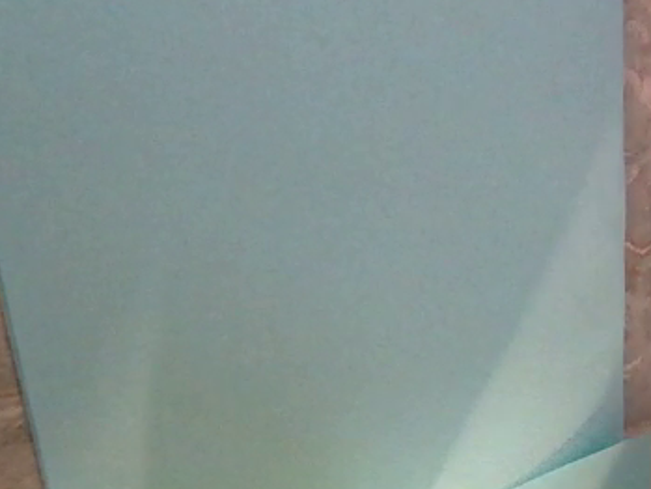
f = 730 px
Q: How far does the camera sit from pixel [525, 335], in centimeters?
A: 11.1
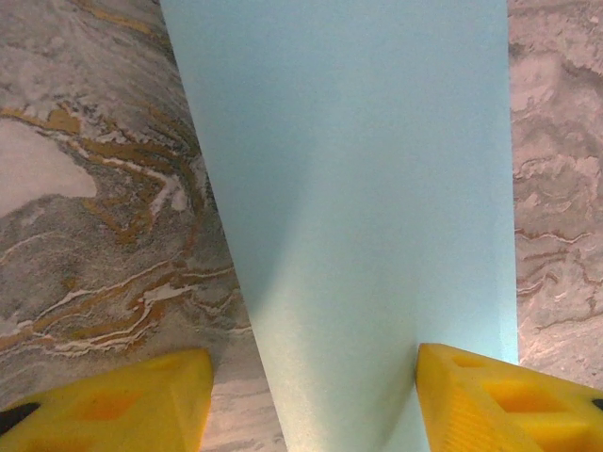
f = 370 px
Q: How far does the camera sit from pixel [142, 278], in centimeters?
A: 8.3
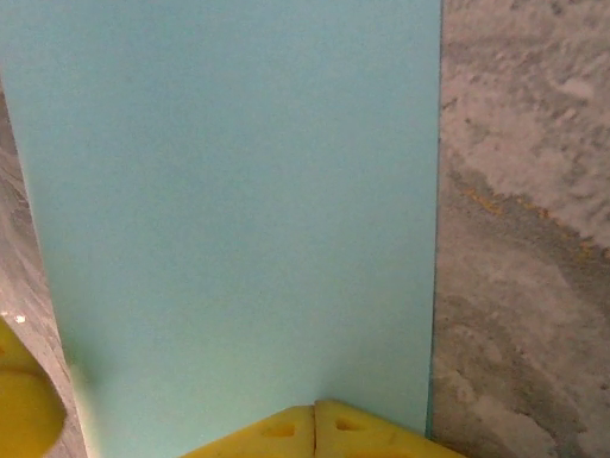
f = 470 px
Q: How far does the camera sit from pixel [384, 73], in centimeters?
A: 6.8
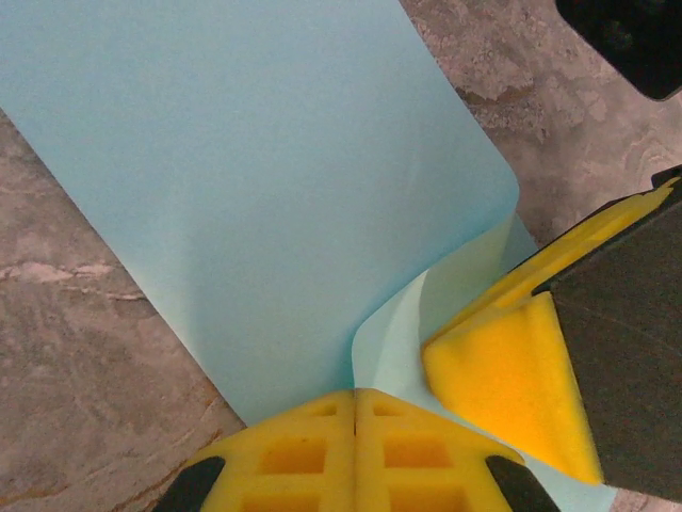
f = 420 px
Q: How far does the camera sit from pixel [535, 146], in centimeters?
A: 13.8
